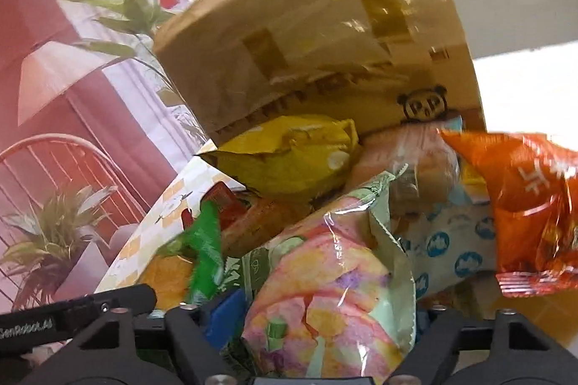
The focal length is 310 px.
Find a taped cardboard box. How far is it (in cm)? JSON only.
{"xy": [315, 43], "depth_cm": 23.9}
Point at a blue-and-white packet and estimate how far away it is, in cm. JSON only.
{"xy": [454, 249], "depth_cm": 17.8}
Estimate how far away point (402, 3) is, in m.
0.197
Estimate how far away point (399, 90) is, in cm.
25.5
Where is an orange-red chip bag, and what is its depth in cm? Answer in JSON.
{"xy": [559, 216], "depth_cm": 11.9}
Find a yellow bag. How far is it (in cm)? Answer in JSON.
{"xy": [290, 157], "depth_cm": 23.3}
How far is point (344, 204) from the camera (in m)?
0.137
